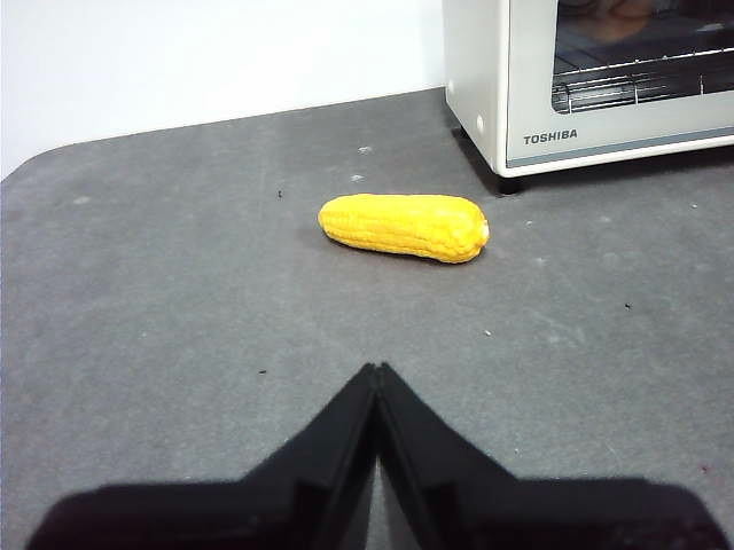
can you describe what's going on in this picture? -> a yellow corn cob is lying on a dark grey, speckled surface, with part of a white toshiba oven behind it on the right. the black gripper pokes in from the bottom edge, and it isn't holding anything. there's a plain white background at the top left.
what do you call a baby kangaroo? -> a baby kangaroo is called a joey.
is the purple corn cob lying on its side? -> it's lying on its side, but the corn is yellow, not purple.
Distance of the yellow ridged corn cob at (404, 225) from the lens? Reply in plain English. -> The camera sees the yellow ridged corn cob at (404, 225) at a depth of 35.6 centimeters.
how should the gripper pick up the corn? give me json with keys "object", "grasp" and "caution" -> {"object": "corn cob", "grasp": "close the fingers across the middle of the cob, on its two long sides", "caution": "it's rounded and could roll, and keep clear of the oven next to it"}
